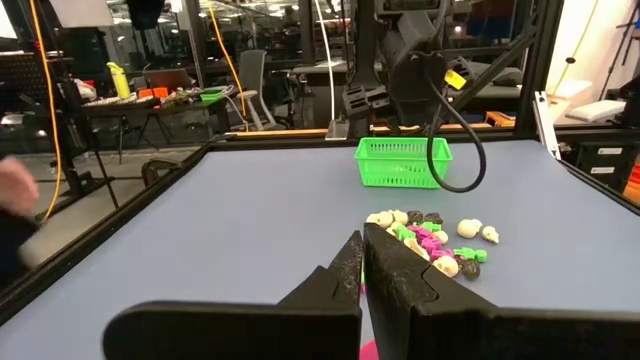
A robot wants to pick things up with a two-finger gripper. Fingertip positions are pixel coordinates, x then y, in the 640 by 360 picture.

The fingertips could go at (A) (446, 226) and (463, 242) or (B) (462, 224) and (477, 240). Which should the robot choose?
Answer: B

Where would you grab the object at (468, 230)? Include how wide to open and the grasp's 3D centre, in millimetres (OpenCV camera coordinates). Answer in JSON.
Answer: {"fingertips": [[451, 220], [482, 246]], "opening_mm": 61, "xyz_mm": [177, 61, 399]}

